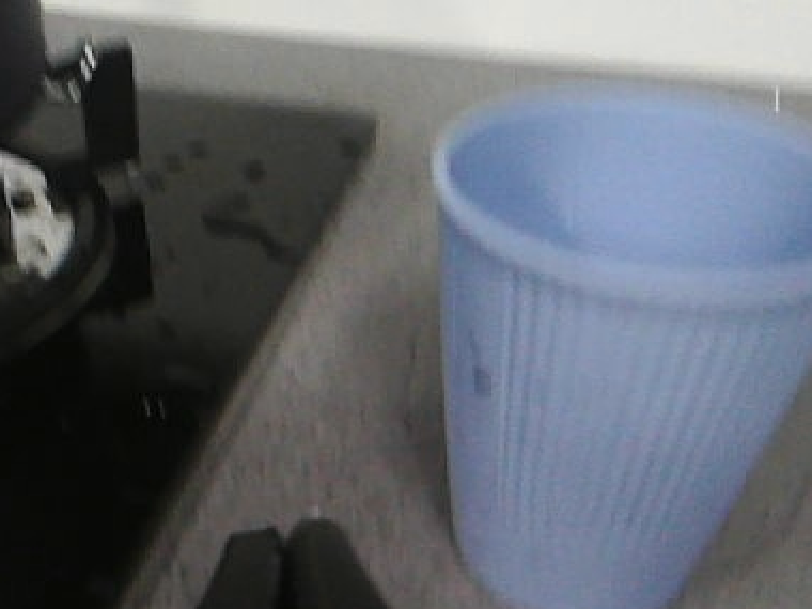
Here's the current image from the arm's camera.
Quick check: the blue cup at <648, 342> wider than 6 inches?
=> No
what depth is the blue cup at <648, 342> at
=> 18.3 centimeters
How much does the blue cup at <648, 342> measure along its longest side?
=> 11.7 centimeters
